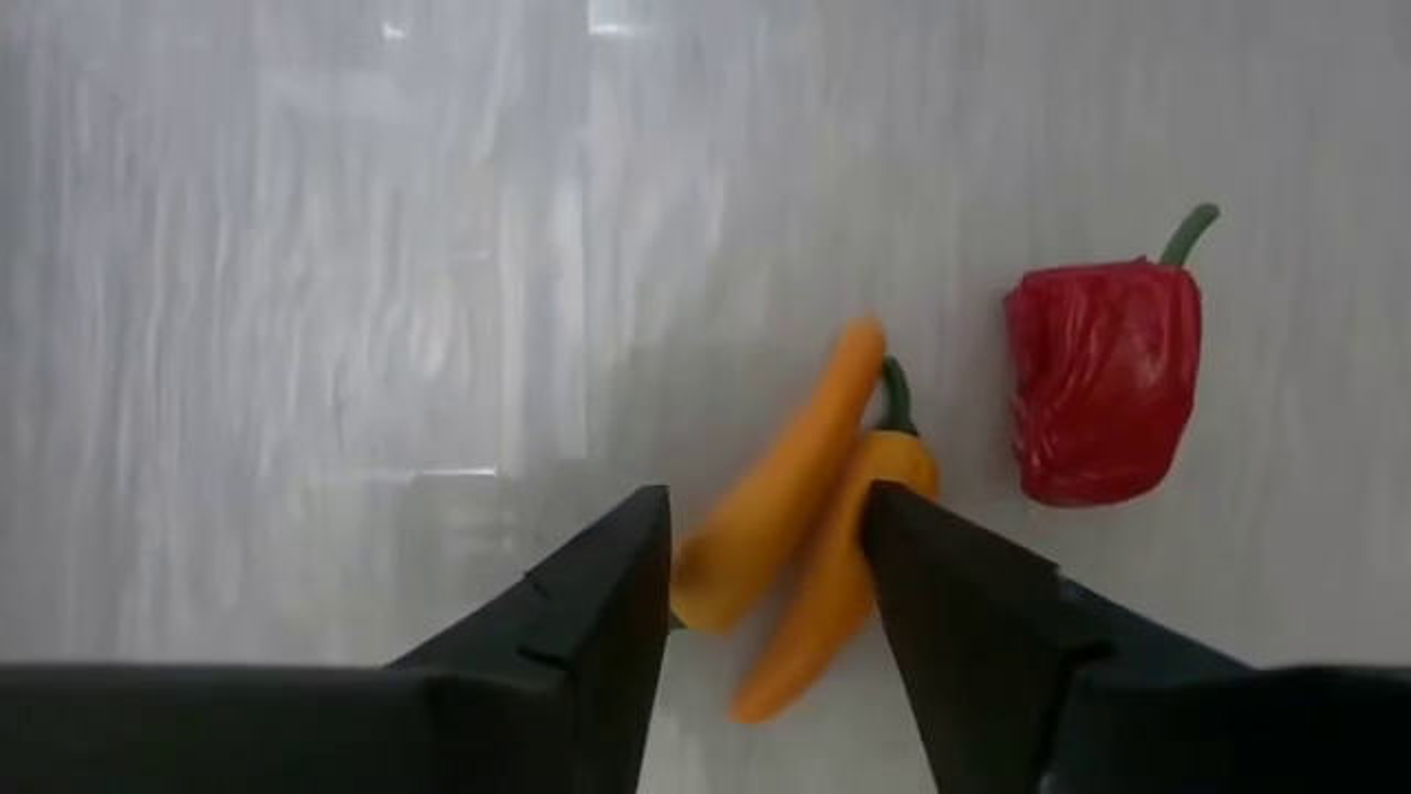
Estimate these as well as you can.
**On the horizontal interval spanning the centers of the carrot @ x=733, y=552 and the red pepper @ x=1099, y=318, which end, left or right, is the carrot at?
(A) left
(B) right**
A

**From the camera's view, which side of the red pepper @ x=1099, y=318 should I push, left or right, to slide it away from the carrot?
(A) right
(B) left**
B

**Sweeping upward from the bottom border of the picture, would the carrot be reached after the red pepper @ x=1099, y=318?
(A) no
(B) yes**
A

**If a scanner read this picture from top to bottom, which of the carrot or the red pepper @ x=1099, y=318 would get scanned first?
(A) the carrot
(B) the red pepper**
B

